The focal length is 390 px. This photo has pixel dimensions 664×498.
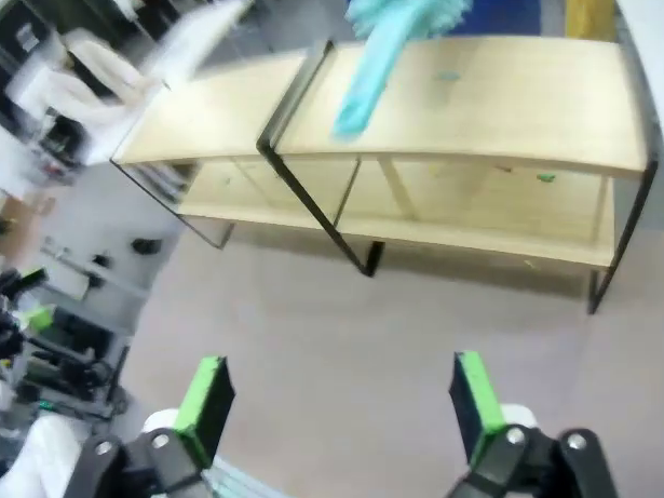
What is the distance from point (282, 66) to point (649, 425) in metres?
0.774

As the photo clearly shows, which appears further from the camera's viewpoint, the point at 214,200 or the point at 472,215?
the point at 214,200

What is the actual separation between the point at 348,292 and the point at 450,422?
0.303m

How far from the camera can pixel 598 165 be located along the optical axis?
27.5 cm

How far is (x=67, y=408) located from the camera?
74.84 inches

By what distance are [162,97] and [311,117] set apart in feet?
1.483

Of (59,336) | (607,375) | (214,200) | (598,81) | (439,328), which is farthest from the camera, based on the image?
(59,336)

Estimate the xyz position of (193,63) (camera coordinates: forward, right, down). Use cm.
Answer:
(159.1, -63.8, -85.9)

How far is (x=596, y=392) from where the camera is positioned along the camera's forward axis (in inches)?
17.81

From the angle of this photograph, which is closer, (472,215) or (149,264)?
(472,215)

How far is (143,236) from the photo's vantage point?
267.3 centimetres

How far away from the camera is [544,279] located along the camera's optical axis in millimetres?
571

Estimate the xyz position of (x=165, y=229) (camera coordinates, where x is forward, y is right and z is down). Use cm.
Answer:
(255.6, -115.8, -13.8)

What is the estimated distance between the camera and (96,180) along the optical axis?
363.8cm

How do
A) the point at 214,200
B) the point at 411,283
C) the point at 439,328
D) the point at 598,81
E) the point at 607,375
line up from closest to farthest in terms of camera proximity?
the point at 598,81 → the point at 607,375 → the point at 439,328 → the point at 411,283 → the point at 214,200

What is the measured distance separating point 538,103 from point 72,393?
2.631m

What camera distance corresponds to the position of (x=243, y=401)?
716mm

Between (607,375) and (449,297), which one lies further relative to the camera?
(449,297)

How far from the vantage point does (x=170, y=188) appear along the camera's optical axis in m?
1.917

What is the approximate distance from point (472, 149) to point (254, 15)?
405.1 centimetres

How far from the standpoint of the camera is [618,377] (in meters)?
0.445

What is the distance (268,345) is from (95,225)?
10.545 ft

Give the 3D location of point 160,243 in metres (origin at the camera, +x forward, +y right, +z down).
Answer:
(2.517, -1.181, -0.040)
